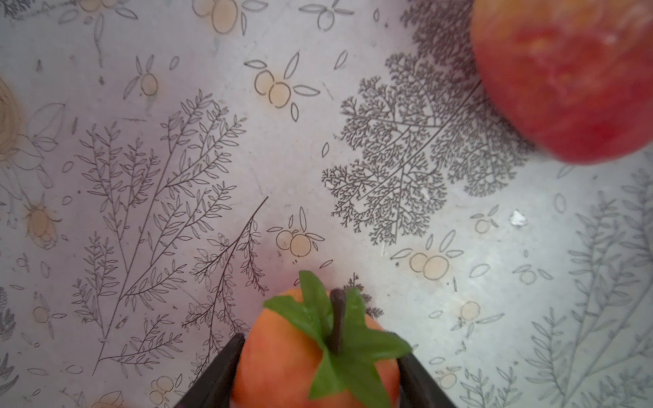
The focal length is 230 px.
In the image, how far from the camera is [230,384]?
2.87 inches

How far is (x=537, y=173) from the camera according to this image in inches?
3.56

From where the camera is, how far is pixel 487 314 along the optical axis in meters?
0.10

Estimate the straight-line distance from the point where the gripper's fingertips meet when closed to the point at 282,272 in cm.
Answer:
3.2

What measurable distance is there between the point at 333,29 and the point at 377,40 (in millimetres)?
18

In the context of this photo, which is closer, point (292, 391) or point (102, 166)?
point (292, 391)

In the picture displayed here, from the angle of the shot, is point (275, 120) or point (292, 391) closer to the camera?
point (292, 391)

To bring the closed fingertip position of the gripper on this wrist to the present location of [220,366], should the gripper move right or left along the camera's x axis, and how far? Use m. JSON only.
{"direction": "left", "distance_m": 0.031}

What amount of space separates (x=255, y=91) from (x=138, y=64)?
0.06 metres

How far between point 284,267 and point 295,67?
0.267 feet

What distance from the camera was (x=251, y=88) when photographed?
3.83 inches

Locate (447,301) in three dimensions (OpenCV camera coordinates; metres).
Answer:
(0.057, 0.038, 0.101)

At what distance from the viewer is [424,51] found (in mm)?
89

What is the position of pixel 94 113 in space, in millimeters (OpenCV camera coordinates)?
(-105, -42, 106)

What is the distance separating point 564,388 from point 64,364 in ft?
0.84

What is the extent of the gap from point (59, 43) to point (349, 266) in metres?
0.16

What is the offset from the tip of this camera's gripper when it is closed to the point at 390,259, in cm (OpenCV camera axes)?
(3.2, -3.0, 0.7)

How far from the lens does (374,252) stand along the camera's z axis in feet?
0.33

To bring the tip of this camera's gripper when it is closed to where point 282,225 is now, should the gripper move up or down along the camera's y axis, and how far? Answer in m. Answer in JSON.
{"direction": "up", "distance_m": 0.044}

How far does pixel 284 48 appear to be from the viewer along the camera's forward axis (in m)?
0.09

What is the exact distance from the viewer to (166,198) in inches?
4.27

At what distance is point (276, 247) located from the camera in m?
0.11

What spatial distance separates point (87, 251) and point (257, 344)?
111 mm

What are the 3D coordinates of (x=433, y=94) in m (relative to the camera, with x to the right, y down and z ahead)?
(0.045, -0.043, 0.090)
